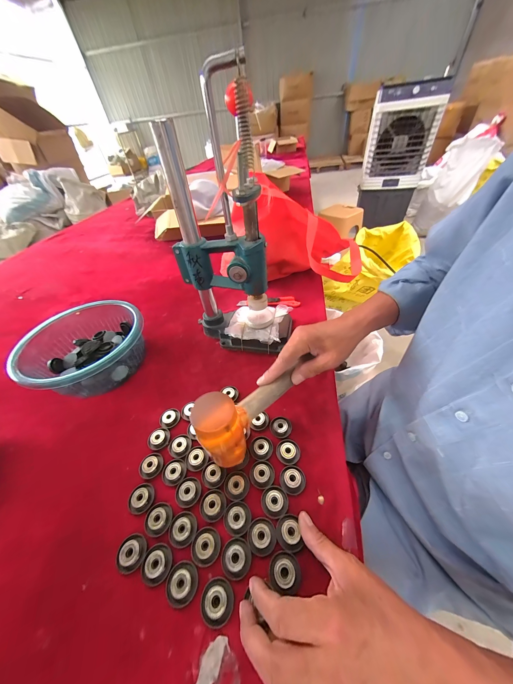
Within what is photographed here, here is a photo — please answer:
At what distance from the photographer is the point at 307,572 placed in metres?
0.23

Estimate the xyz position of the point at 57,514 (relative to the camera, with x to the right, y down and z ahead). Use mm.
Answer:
(-263, 228, 293)

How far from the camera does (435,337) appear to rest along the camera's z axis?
0.28 metres

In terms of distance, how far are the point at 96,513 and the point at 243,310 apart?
0.42 meters

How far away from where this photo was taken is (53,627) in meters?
0.22

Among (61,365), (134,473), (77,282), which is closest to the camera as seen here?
(134,473)

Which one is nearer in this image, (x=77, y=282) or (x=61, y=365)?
(x=61, y=365)

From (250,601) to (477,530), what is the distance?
0.792 ft

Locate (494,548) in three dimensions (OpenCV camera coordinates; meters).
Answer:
(0.239, 0.207, 0.223)

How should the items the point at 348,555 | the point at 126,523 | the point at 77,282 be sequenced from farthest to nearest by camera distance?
the point at 77,282 > the point at 126,523 > the point at 348,555

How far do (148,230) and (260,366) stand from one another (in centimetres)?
103.7

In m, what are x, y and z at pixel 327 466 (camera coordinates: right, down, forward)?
(0.100, 0.176, 0.314)

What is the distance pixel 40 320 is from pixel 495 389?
895 millimetres

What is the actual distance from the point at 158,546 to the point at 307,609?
0.17 metres

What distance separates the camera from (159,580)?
23.8 centimetres

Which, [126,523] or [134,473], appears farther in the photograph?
[134,473]

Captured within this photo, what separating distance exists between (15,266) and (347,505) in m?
1.36

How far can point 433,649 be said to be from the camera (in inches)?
6.91

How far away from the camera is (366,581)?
205 millimetres

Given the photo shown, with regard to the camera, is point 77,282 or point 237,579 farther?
point 77,282

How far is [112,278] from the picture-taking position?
76.9 cm

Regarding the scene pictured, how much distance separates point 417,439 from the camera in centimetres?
28.8

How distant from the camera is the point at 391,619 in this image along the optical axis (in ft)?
0.59
